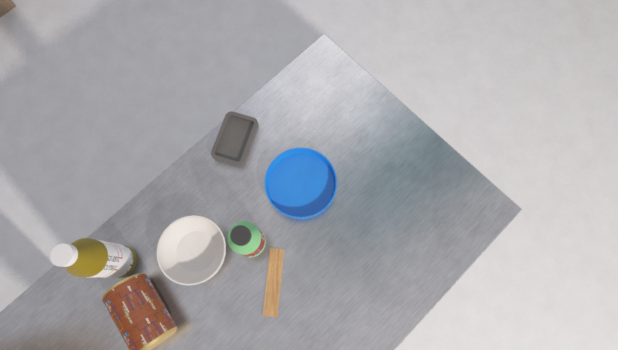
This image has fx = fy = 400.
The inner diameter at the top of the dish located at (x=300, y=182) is 12.5 centimetres.
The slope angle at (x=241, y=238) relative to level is 0 degrees.
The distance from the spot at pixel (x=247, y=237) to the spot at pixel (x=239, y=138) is 22.7 centimetres.
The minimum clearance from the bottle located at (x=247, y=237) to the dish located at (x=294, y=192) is 4.6 centimetres.
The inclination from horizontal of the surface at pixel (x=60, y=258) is 0 degrees.
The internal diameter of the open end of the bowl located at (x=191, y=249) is 11.0 centimetres.
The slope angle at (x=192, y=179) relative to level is 0 degrees.
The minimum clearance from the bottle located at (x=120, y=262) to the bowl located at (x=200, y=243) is 4.9 centimetres.
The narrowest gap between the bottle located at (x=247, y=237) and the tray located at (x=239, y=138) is 11.4 centimetres.
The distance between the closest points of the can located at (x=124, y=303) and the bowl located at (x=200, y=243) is 2.6 centimetres.
